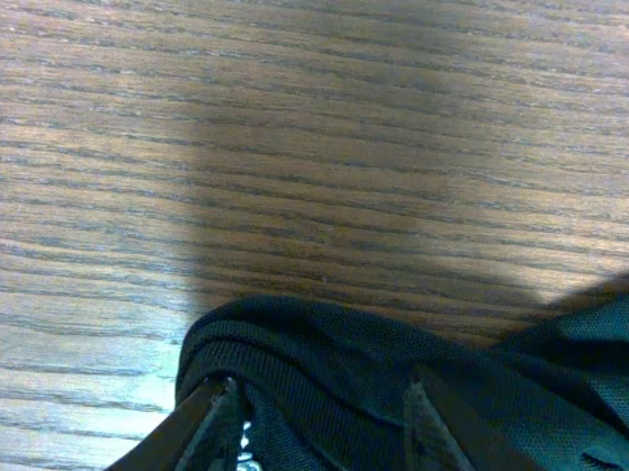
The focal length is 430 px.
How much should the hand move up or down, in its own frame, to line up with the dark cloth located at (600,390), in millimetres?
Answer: down 26 millimetres
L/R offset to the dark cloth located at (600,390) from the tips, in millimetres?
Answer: right 87 millimetres
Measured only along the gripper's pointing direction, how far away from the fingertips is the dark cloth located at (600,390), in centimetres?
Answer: 2.3 centimetres
